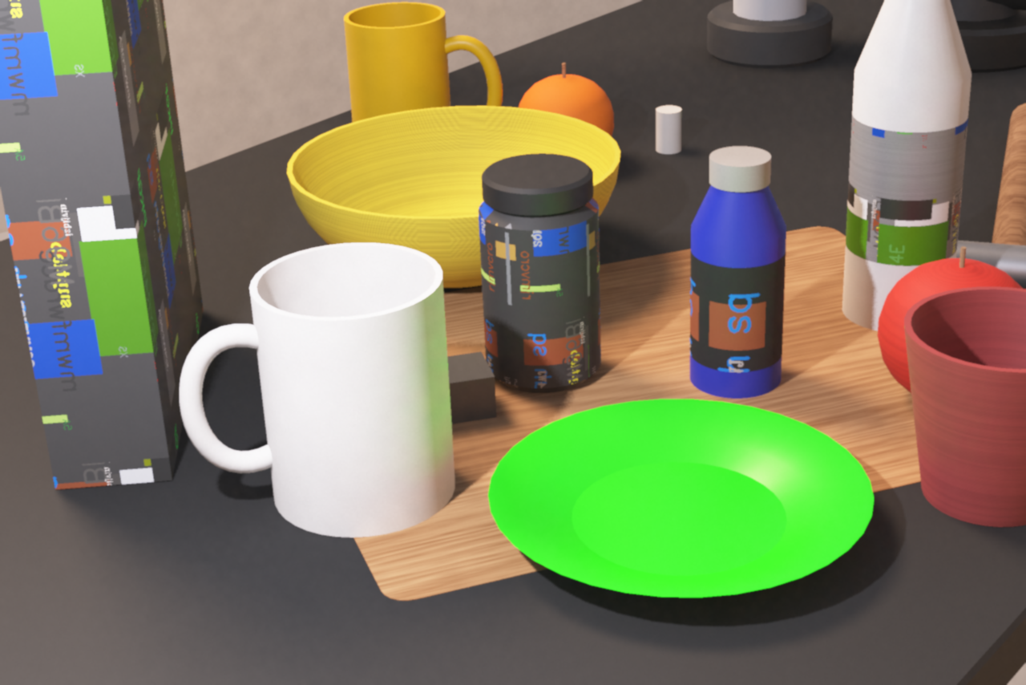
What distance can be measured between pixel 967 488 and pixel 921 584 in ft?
0.183

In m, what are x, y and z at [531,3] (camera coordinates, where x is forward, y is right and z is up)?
(4.021, 0.044, 0.819)

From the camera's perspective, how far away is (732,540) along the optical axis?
28.44 inches

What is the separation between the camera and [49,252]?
0.739 m

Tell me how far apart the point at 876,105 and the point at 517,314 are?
217 mm

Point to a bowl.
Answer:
(431,176)

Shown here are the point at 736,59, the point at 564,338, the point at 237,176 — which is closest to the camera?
the point at 564,338

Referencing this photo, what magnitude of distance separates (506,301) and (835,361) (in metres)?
0.182

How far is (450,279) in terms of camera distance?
95.0cm

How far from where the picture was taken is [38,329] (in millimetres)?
755

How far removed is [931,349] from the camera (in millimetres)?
706

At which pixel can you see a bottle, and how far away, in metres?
[737,278], 0.819 metres

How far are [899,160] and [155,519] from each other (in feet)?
1.375

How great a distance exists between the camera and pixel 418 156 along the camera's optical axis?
108.6 cm

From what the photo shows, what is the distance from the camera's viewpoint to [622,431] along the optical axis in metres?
0.796

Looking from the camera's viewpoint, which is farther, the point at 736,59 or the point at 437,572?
the point at 736,59

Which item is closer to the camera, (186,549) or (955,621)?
(955,621)

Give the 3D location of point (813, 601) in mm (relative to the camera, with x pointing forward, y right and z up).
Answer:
(686, 124, -107)

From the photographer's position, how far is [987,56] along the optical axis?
4.342ft
